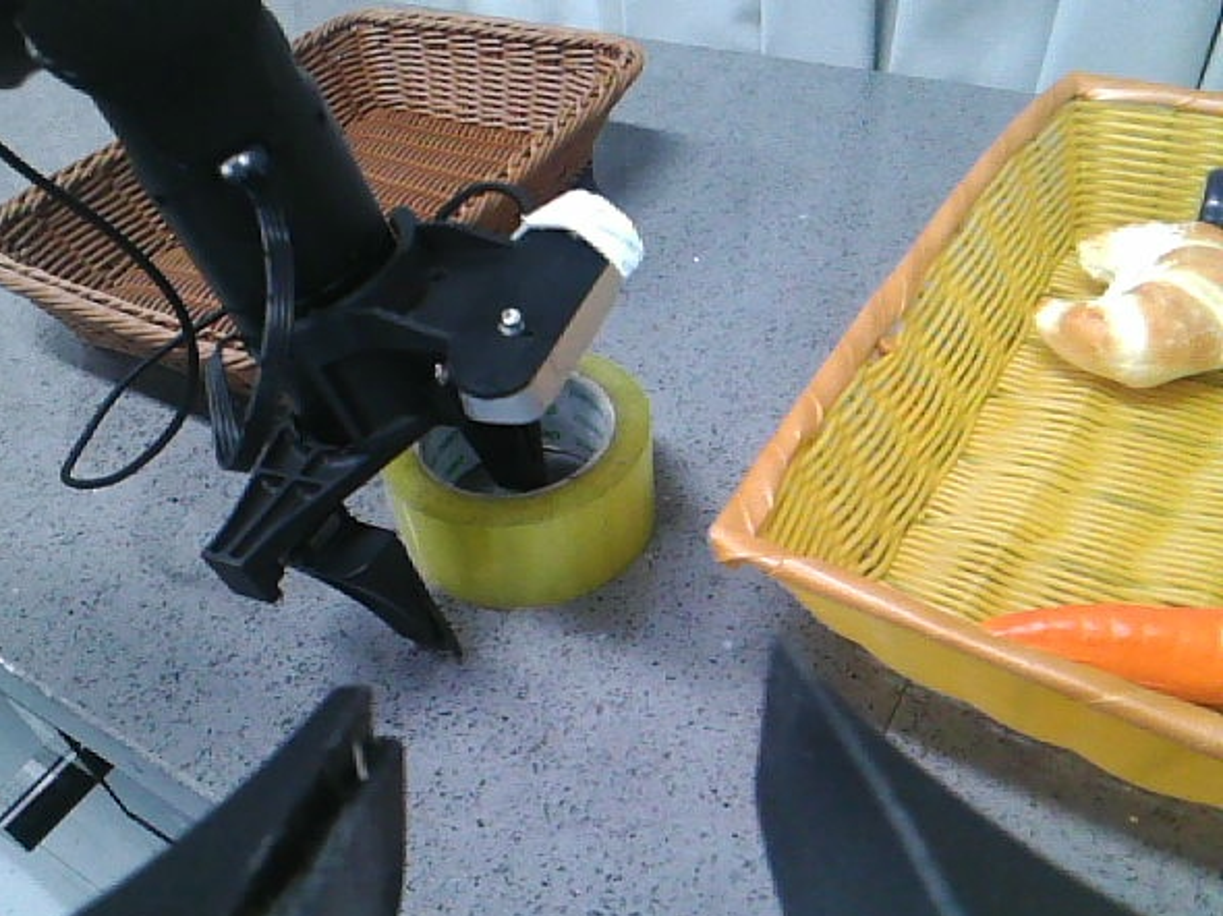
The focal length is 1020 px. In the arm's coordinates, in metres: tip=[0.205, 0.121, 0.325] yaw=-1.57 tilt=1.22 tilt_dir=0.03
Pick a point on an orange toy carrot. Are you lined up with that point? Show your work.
Orange toy carrot: pixel (1165, 651)
Where the gripper would land if it went straight down: below the image
Gap right in the image ≈ 0.163 m
Gap up in the image ≈ 0.129 m
Image right, in the arm's axes = (cos(yaw), sin(yaw)) = (cos(-1.57), sin(-1.57)) = (0.001, -1.000)
Image up, in the arm's axes = (-sin(yaw), cos(yaw)) = (1.000, 0.001)
Move = gap right × image right + gap up × image up = 0.163 × (0.001, -1.000) + 0.129 × (1.000, 0.001) = (0.129, -0.163) m
New position = tip + move = (0.205, 0.121) + (0.129, -0.163) = (0.334, -0.042) m
Length of the move = √(0.129² + (-0.163)²) = 0.208 m
Lined up (within 0.02 m)? 0.208 ≥ 0.02, so no
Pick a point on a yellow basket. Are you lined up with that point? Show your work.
Yellow basket: pixel (954, 477)
Where the gripper would land if it went straight down: below the image
Gap right in the image ≈ 0.140 m
Gap up in the image ≈ 0.243 m
Image right, in the arm's axes = (cos(yaw), sin(yaw)) = (cos(-1.57), sin(-1.57)) = (0.001, -1.000)
Image up, in the arm's axes = (-sin(yaw), cos(yaw)) = (1.000, 0.001)
Move = gap right × image right + gap up × image up = 0.140 × (0.001, -1.000) + 0.243 × (1.000, 0.001) = (0.243, -0.140) m
New position = tip + move = (0.205, 0.121) + (0.243, -0.140) = (0.448, -0.019) m
Length of the move = √(0.243² + (-0.140)²) = 0.280 m
Lined up (within 0.02 m)? 0.280 ≥ 0.02, so no
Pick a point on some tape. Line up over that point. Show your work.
Tape: pixel (539, 548)
Where the gripper would land if it went straight down: below the image
Gap right in the image ≈ -0.026 m
Gap up in the image ≈ 0.201 m
Image right, in the arm's axes = (cos(yaw), sin(yaw)) = (cos(-1.57), sin(-1.57)) = (0.001, -1.000)
Image up, in the arm's axes = (-sin(yaw), cos(yaw)) = (1.000, 0.001)
Move = gap right × image right + gap up × image up = -0.026 × (0.001, -1.000) + 0.201 × (1.000, 0.001) = (0.201, 0.026) m
New position = tip + move = (0.205, 0.121) + (0.201, 0.026) = (0.406, 0.147) m
Length of the move = √(0.201² + 0.026²) = 0.203 m
Lined up before the move (within 0.02 m)? 0.203 ≥ 0.02, so no
